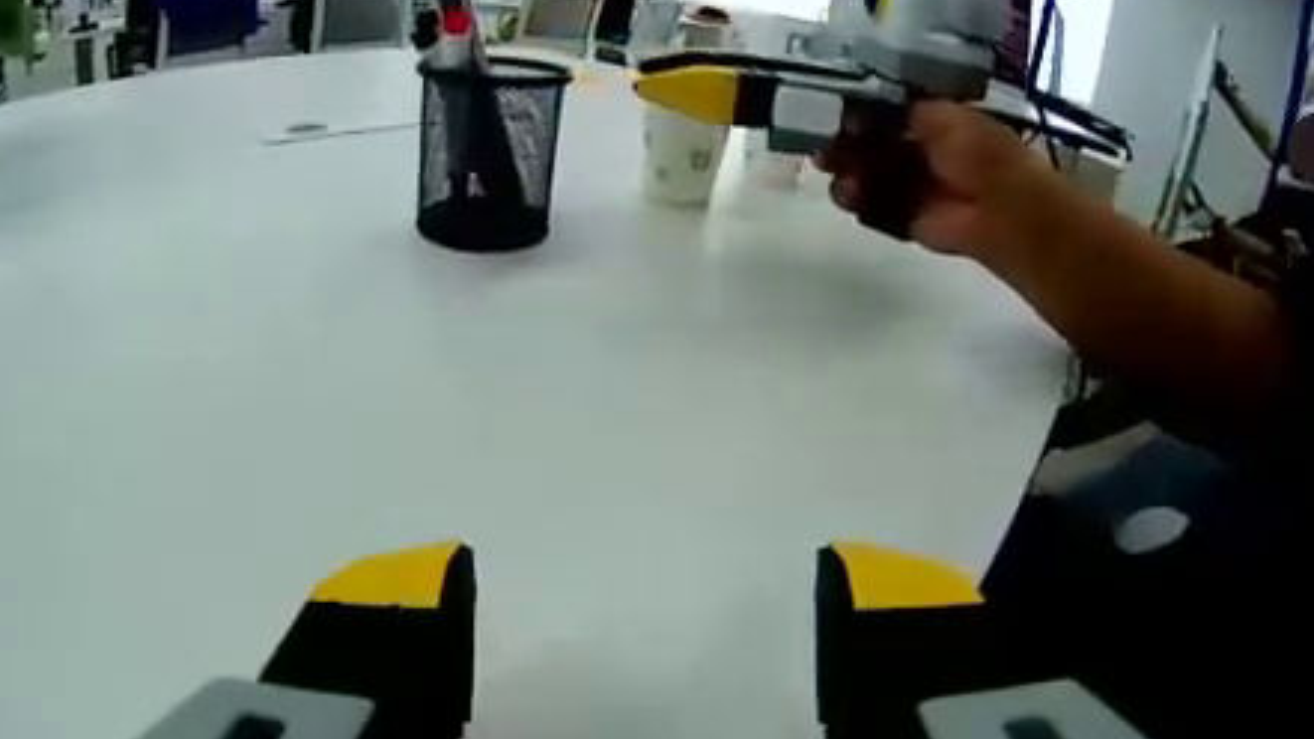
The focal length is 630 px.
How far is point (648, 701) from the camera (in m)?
0.131
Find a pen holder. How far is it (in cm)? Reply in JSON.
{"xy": [487, 120], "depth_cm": 31.9}
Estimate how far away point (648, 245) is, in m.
0.390
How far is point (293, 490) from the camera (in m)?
0.172
